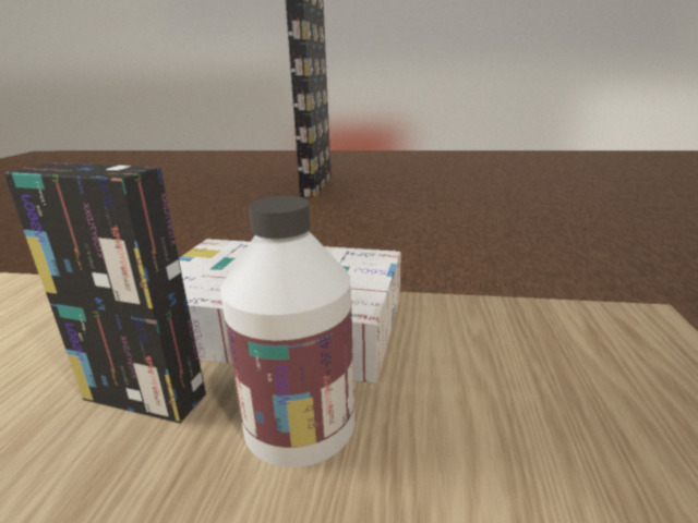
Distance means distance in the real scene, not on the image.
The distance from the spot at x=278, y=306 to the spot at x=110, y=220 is 102mm.
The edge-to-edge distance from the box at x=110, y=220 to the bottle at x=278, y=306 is 37mm.
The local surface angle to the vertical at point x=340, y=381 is 0°.
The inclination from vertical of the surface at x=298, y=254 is 38°.
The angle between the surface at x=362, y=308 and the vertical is 90°.
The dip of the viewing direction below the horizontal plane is 24°.
